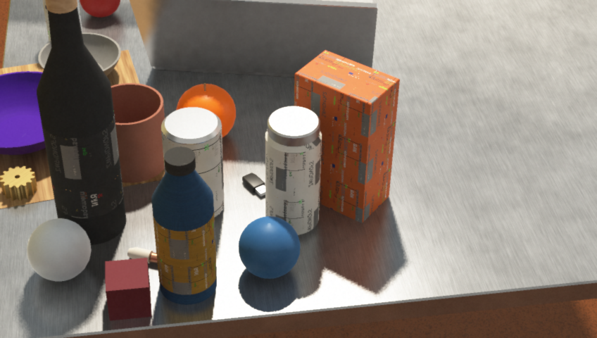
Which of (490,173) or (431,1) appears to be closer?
(490,173)

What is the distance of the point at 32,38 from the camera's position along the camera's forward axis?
151.0cm

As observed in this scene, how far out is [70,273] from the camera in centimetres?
110.6

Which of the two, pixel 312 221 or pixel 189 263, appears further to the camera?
pixel 312 221

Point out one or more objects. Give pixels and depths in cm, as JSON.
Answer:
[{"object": "laptop", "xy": [253, 34], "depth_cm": 134.1}, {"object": "mug", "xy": [139, 134], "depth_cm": 122.2}]

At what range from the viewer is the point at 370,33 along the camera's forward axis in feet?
4.323

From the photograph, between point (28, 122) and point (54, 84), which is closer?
point (54, 84)

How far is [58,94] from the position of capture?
1058 millimetres

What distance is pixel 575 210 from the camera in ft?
4.061

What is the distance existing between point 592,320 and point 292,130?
4.265 feet

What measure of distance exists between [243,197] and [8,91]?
1.179 ft

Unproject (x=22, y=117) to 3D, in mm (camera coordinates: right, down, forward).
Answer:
(-355, -66, 1355)

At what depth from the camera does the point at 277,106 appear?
1.390 m

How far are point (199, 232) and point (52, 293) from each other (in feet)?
0.619

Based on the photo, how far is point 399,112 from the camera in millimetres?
1385

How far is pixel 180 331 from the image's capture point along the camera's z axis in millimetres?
1096

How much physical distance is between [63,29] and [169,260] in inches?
9.98

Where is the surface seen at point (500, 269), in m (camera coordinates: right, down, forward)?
(0.223, 0.110, 1.160)
